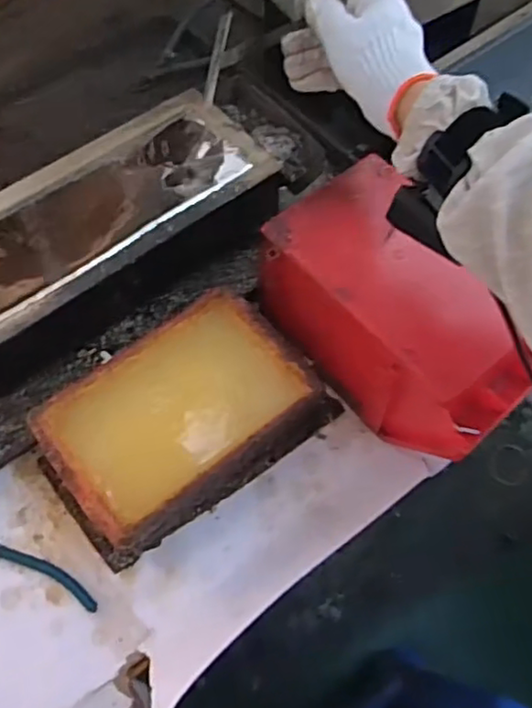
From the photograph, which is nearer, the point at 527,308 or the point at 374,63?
the point at 527,308

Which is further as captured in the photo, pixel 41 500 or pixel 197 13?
pixel 197 13

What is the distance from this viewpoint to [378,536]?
133.5cm

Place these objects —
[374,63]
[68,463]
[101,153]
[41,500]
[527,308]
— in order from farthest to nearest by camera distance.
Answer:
[101,153]
[41,500]
[68,463]
[374,63]
[527,308]

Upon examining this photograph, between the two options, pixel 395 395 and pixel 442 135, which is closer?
pixel 442 135

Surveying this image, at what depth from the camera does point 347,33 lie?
441mm

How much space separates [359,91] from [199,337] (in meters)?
0.226

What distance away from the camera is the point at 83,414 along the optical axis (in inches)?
19.71

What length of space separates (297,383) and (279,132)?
26.0cm

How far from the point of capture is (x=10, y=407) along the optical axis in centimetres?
57.2

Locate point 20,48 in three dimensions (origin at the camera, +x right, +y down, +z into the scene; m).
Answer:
(-0.315, -0.393, 0.820)

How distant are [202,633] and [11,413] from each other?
0.835ft

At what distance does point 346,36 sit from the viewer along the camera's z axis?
1.448 ft

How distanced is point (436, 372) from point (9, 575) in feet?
1.200

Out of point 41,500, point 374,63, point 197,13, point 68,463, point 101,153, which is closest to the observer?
point 374,63

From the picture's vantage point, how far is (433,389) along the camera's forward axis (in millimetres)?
471

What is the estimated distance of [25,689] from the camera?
47.1 cm

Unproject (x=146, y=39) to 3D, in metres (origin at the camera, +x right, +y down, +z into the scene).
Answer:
(-0.154, -0.404, 0.825)

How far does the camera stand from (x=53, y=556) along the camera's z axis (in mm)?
512

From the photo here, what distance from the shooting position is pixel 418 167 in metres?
0.420

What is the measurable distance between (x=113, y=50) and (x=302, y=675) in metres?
1.036

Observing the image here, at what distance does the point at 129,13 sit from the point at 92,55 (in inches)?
4.41

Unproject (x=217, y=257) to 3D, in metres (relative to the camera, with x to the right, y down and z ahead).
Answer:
(-0.047, -0.094, 0.625)
